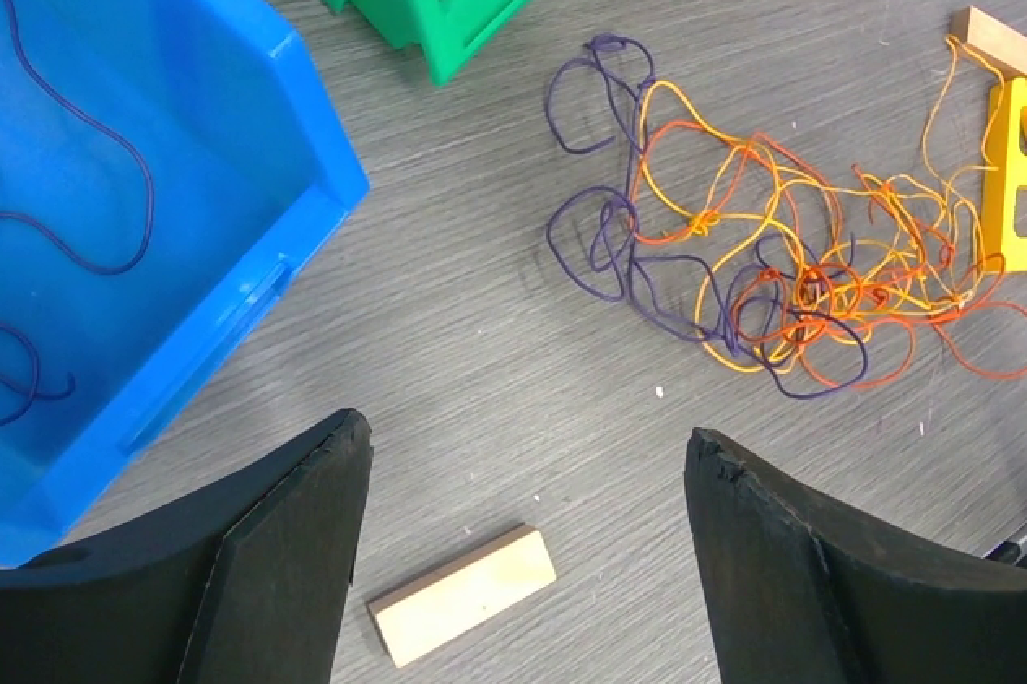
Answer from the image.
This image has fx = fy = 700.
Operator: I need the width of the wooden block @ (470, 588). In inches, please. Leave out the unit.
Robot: 1
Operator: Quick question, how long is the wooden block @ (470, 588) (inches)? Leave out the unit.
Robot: 3
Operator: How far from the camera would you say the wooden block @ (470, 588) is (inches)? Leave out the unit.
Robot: 11
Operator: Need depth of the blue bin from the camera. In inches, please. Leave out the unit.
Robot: 8
